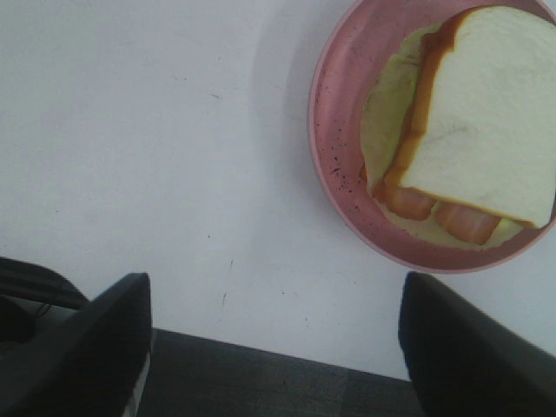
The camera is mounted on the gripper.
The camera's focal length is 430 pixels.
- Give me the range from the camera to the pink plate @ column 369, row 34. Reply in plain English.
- Seen from the camera, the pink plate lies at a depth of 30.8cm.
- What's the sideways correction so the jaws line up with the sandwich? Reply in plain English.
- To be in line with the sandwich, the fingertips should slide 11.6cm right.
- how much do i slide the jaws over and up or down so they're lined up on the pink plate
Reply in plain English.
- The lateral and vertical move bringing the gripper in line with the pink plate is 6.9cm right and 6.6cm up.
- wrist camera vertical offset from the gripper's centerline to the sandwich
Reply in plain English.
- In the wrist camera image, the vertical offset of the sandwich from the gripper's pointing line is 1.5cm up.
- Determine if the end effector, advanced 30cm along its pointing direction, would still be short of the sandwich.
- no
